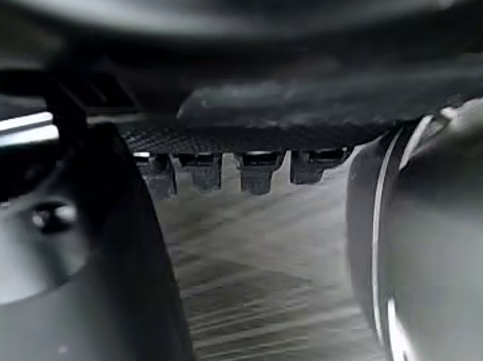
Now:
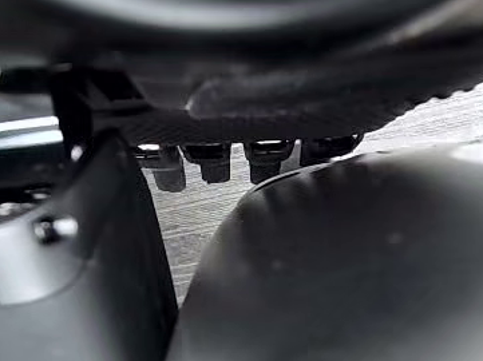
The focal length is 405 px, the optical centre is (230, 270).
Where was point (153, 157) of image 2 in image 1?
on the gripper
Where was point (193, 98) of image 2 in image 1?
on the gripper
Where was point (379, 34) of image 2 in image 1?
on the gripper
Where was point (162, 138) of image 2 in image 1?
on the gripper
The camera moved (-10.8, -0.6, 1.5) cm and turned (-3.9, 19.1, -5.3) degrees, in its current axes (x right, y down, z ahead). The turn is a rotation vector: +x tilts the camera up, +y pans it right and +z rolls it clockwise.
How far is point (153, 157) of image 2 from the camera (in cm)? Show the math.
Match in image 1: it moves with the camera, so can't triangulate
Depth by eye ≈ 11.6 cm
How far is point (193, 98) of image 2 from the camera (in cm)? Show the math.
Match in image 1: it moves with the camera, so can't triangulate
Depth by eye ≈ 5.6 cm
